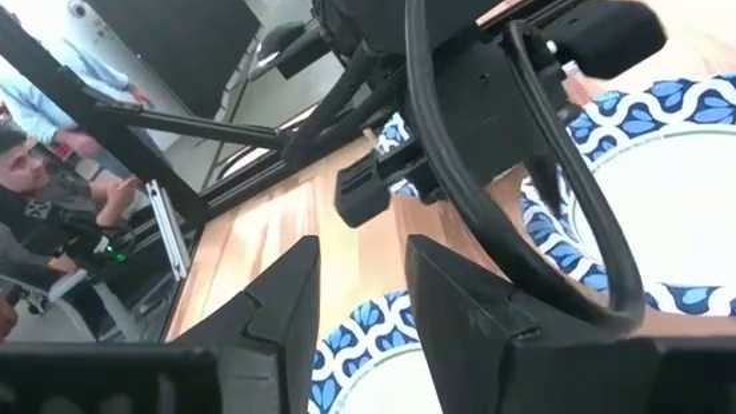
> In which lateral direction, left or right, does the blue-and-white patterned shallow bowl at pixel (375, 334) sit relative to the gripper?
Right.
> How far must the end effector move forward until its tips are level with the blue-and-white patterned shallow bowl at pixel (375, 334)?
~149 mm.
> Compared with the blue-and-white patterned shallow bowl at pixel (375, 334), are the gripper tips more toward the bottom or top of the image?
Top.
